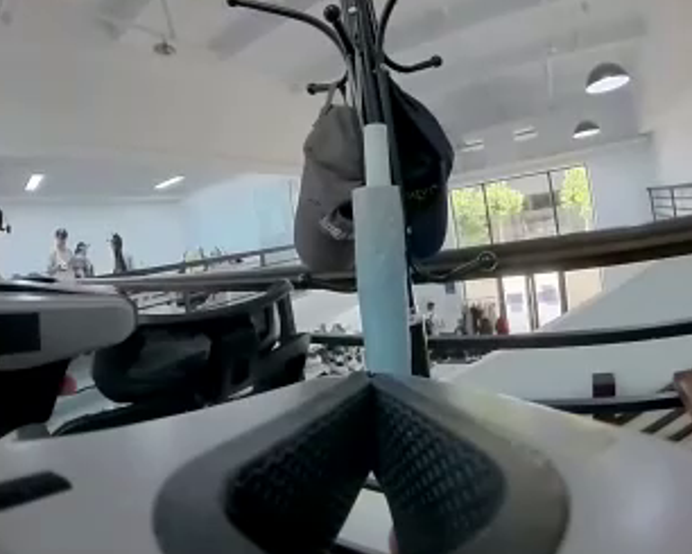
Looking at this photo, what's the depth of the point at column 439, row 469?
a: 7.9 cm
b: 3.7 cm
a: 7.9 cm
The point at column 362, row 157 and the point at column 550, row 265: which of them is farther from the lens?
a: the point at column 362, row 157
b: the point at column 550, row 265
b: the point at column 550, row 265
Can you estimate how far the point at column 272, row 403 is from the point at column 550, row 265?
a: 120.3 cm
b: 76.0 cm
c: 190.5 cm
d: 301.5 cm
b: 76.0 cm
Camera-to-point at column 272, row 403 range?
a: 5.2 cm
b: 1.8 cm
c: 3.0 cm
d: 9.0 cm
d: 9.0 cm
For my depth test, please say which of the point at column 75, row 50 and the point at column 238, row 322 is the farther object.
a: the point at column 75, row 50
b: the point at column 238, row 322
a: the point at column 75, row 50
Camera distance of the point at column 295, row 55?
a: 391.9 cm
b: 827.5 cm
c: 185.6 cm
a: 391.9 cm
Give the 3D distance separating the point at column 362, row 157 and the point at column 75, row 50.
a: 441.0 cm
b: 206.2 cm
a: 441.0 cm
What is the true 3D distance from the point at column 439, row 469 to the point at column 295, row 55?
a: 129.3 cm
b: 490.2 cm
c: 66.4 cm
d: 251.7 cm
b: 490.2 cm
